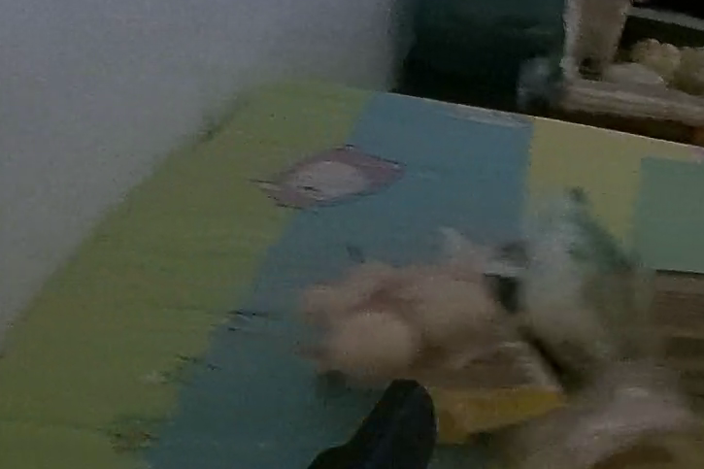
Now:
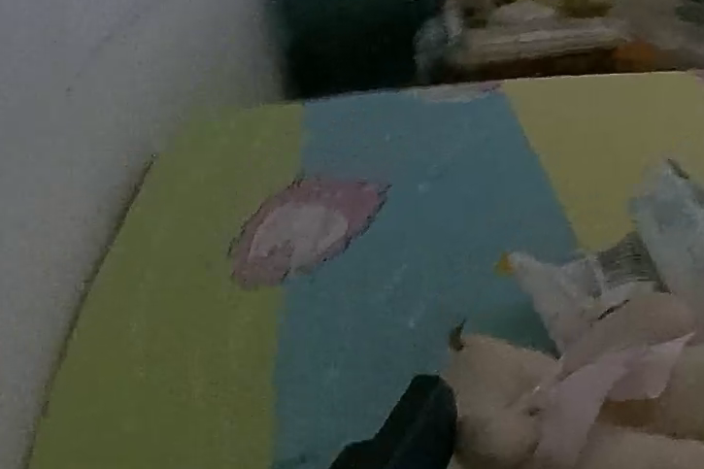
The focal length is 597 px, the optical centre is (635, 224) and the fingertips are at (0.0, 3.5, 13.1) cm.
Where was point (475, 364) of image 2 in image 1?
[374, 291]
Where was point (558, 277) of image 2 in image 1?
[471, 251]
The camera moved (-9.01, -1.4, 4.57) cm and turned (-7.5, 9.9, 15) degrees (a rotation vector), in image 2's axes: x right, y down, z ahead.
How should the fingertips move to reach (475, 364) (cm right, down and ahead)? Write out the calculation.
In image 1: (374, 291)
Lens distortion: too large to triangulate
Estimated depth ~ 13.5 cm
Right of the camera ~ -3.8 cm
Down from the camera ~ 3.3 cm
From the fingertips = (right, down, depth) - fingertips = (-3.8, 3.3, 13.5) - (0.0, 3.5, 13.1) = (-3.8, -0.2, 0.4) cm
Between the fingers? maybe
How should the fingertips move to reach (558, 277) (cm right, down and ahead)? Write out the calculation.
In image 1: (471, 251)
Lens distortion: small
Without the rotation = (471, 251) rotated by (7.5, -9.9, -15) degrees = (358, 231)
Shift in x = 358 - 558 = -200 px
Pixels from centre = 358 - 635 = -277 px
Depth = (focal length * move right - pixels from centre * move ahead) / shift = (597 * (-9.01) - (-277) * 4.57) / (-200) = (-5378.97 - (-1265.89)) / (-200) = -4113.08 / (-200) = 20.6 cm
Right of the camera = (x - centre x) * depth / focal length = (558 - 635) * 20.6 / 597 = -2.7 cm
Down from the camera = (y - centre y) * depth / focal length = (277 - 224) * 20.6 / 597 = 1.8 cm
From the fingertips = (right, down, depth) - fingertips = (-2.7, 1.8, 20.6) - (0.0, 3.5, 13.1) = (-2.7, -1.7, 7.5) cm
Between the fingers? no
